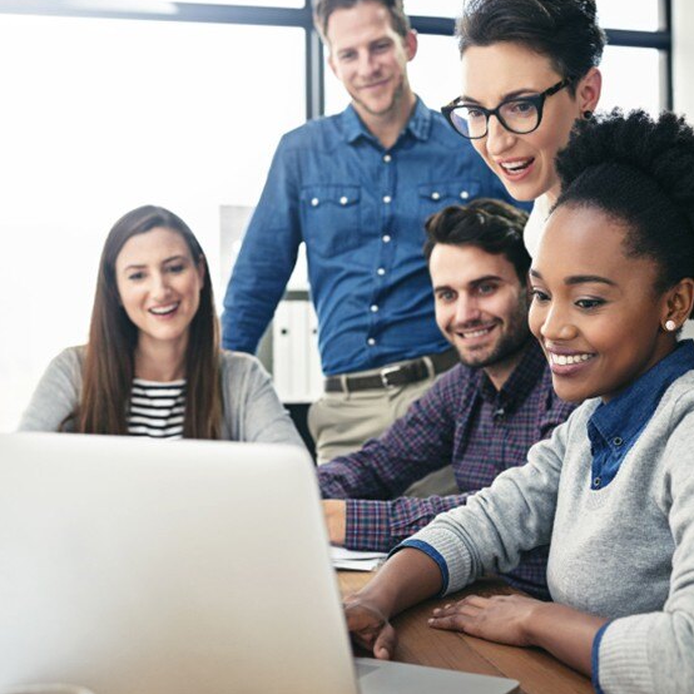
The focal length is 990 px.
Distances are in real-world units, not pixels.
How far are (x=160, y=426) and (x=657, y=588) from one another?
1.42m

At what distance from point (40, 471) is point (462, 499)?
1.02m

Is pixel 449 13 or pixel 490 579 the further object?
pixel 449 13

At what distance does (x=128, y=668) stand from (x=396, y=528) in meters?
0.86

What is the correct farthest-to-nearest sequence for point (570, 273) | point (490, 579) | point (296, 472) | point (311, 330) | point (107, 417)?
point (311, 330)
point (107, 417)
point (490, 579)
point (570, 273)
point (296, 472)

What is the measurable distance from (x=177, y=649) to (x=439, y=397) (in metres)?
1.36

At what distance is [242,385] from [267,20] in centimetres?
186

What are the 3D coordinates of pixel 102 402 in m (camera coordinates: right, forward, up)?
(-0.54, 2.21, -0.12)

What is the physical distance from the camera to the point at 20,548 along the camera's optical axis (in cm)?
76

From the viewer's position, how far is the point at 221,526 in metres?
0.67

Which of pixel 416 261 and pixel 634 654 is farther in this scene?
pixel 416 261

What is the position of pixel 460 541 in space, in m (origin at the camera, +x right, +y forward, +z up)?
(0.14, 1.21, -0.24)

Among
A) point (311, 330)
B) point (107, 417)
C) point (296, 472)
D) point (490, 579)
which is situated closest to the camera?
point (296, 472)

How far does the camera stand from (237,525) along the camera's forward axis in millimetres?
659

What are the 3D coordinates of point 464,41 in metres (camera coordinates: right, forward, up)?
(0.20, 1.69, 0.52)

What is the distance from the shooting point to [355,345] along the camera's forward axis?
2.71 metres

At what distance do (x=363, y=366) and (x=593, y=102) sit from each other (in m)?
1.16

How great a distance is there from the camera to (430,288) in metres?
2.72

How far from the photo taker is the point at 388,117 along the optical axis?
9.00 feet

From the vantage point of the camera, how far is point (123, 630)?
735 millimetres

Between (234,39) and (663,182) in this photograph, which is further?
(234,39)

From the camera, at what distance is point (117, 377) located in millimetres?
2243

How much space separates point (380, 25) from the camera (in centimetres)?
260
